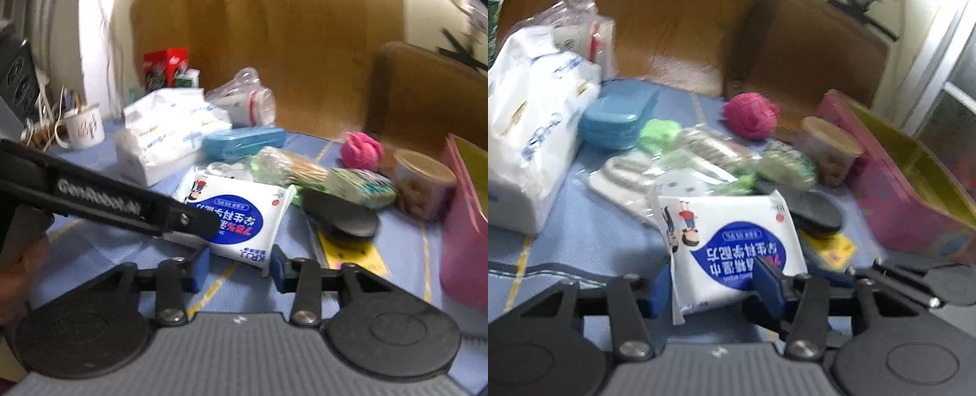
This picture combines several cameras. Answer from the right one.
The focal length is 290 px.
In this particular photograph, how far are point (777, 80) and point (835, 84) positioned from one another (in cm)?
14.0

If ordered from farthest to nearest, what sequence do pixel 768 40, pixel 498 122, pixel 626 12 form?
pixel 768 40 → pixel 626 12 → pixel 498 122

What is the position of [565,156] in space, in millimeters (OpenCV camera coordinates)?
(-115, -29, 174)

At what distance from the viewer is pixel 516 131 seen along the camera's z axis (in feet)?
0.418

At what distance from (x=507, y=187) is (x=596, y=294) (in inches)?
3.53

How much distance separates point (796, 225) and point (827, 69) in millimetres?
412

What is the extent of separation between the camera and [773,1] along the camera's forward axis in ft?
1.307

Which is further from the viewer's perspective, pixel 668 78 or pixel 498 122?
pixel 668 78

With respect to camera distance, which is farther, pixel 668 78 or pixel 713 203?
pixel 668 78

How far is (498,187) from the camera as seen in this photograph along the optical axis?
4.65 inches

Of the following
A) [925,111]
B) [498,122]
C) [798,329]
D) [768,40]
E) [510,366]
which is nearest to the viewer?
[510,366]

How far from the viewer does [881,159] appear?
0.308m

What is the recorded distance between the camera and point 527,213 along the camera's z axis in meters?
0.134

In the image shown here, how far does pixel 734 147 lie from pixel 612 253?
14.4cm

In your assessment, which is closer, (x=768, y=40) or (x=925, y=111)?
(x=768, y=40)

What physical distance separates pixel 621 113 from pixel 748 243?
14.9 cm

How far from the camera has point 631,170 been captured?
21.2 centimetres

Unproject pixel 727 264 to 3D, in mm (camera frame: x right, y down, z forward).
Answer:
(-2, 36, 155)

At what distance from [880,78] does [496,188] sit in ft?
2.316

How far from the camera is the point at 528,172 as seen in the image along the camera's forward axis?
12.7cm

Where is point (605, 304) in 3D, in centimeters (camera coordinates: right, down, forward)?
(-4.2, 3.7, 8.6)

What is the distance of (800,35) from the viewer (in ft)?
1.462

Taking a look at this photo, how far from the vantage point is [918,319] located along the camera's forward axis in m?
0.063
